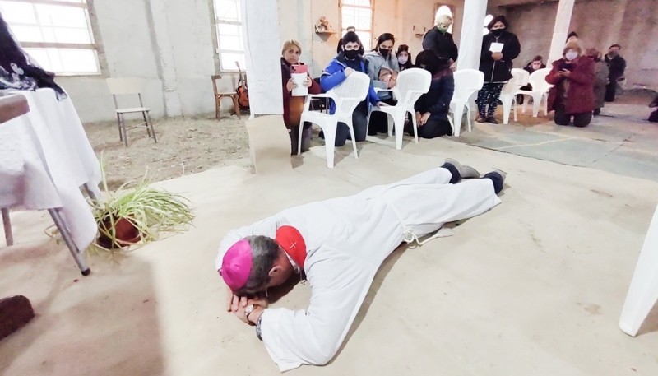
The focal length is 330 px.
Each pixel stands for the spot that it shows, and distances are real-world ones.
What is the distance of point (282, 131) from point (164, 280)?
1.58 meters

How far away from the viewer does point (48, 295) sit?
1.33 meters

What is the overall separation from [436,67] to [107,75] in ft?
15.8

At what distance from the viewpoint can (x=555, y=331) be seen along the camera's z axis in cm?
111

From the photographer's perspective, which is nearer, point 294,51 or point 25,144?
point 25,144

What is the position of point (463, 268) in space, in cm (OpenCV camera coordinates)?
(60, 36, 145)

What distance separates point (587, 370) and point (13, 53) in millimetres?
2399

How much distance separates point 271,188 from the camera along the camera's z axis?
2.35 metres

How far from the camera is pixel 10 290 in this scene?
1.37 meters

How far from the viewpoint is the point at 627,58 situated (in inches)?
345

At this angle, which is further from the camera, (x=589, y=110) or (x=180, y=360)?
(x=589, y=110)

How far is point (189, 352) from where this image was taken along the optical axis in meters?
1.07

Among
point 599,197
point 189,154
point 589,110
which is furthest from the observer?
point 589,110

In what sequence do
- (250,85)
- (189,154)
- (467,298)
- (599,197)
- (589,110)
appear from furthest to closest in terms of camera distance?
(589,110), (189,154), (250,85), (599,197), (467,298)

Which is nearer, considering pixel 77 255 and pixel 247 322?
pixel 247 322

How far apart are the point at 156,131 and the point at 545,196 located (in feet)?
15.2

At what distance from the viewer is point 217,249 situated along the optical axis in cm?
162

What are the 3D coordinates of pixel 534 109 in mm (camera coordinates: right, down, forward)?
(3381, -1301, 5402)

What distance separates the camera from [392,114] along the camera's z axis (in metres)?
3.38

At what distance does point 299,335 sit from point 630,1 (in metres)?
12.0

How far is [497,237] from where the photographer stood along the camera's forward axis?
66.5 inches

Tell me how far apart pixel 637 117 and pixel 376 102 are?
188 inches

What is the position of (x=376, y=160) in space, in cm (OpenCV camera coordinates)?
(43, -25, 299)
